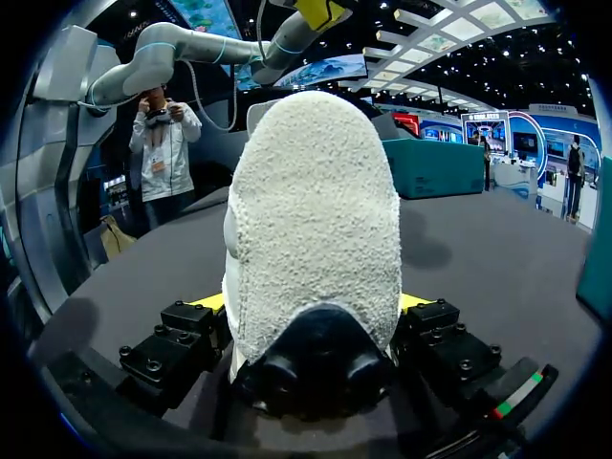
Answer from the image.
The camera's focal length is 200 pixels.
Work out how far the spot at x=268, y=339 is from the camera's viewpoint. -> 2.4 in or so.
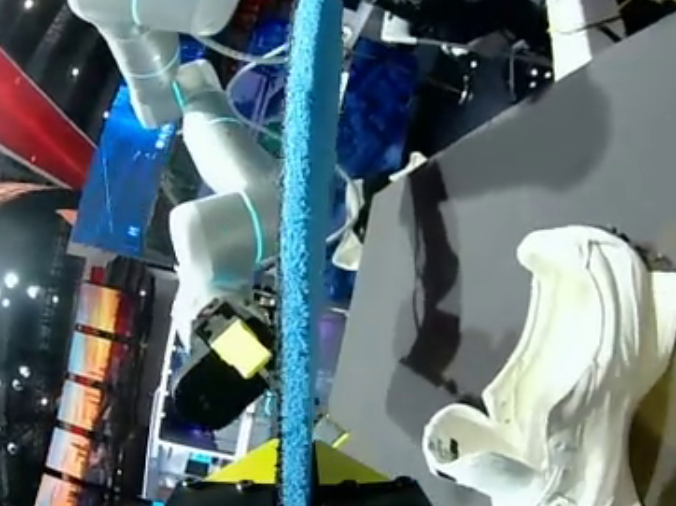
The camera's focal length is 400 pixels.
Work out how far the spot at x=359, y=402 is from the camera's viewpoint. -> 30.1 in or so.
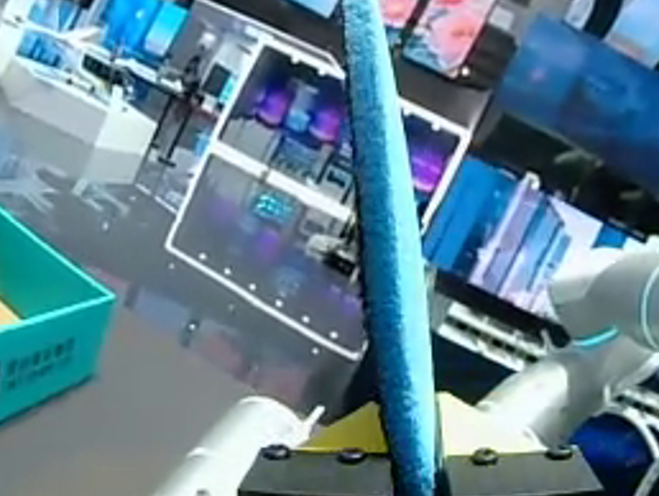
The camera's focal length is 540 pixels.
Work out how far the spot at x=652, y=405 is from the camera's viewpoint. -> 83.1 in or so.
